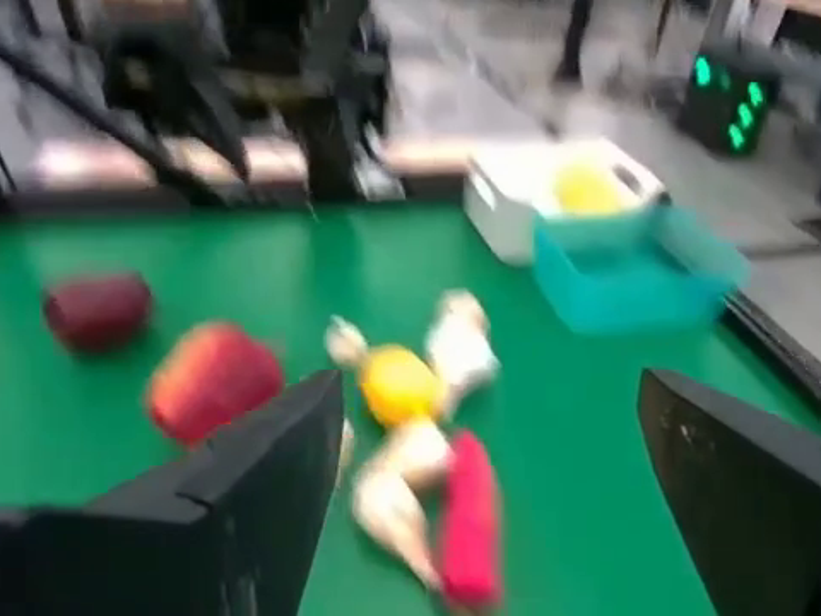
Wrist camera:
range to the garlic bulb seen at x=389, y=512 from gripper tips - 25.6 cm
